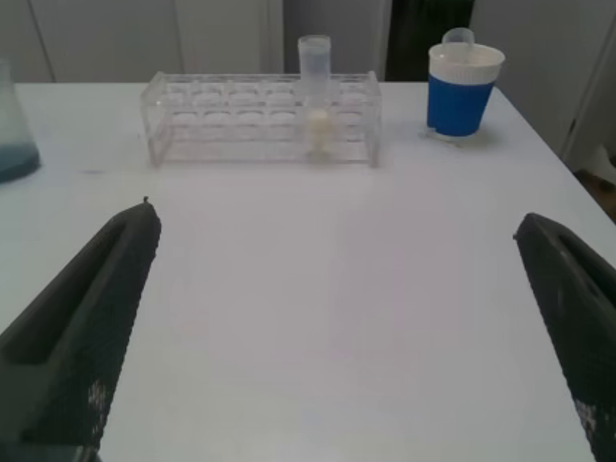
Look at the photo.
Estimate the depth separation of point column 60, row 153 relative to point column 13, row 391. In inches, please.
approx. 17.8 inches

Is the camera closer to point column 483, row 132 than to point column 47, row 35? Write 1 for yes and 0 for no.
1

Figure out whether point column 480, row 406 or point column 243, row 15 is nearer the camera.
point column 480, row 406

Less than 5.7 inches between the lens and point column 420, row 432? Write 1 for yes and 0 for no.
0

Give an estimate of the distance between point column 47, row 35 and point column 480, row 406. In inches, please.
approx. 59.4 inches

What's the straight distance from point column 13, row 391 over to point column 60, row 153 (inches)?
approx. 20.5 inches

